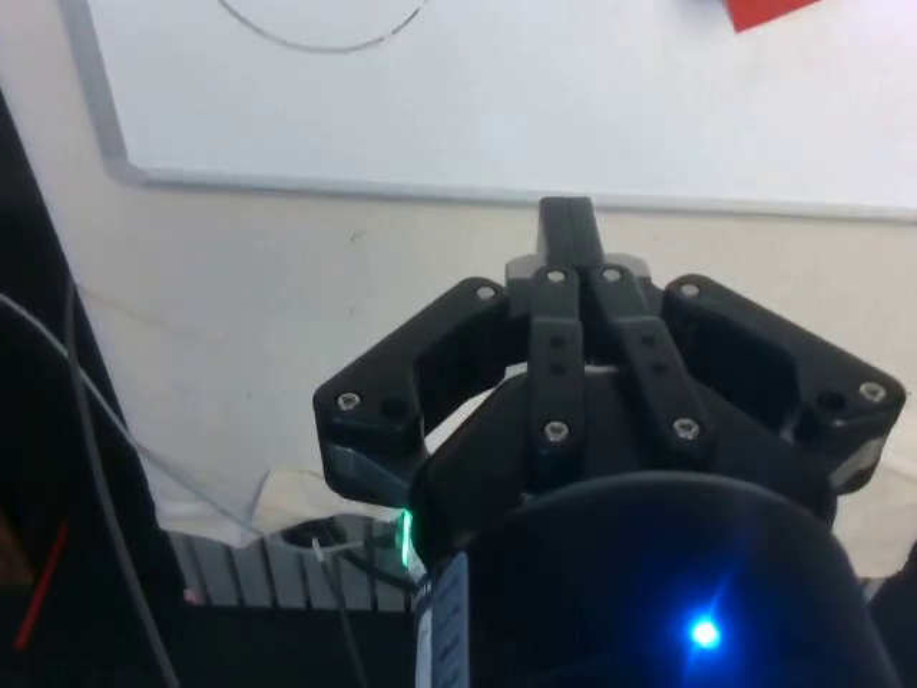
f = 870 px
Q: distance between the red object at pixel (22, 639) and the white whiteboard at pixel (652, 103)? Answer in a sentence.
The straight-line distance between the red object at pixel (22, 639) and the white whiteboard at pixel (652, 103) is 0.969 m.

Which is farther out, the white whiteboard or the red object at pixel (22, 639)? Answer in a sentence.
Of the white whiteboard and the red object at pixel (22, 639), the more remote from the camera is the red object.

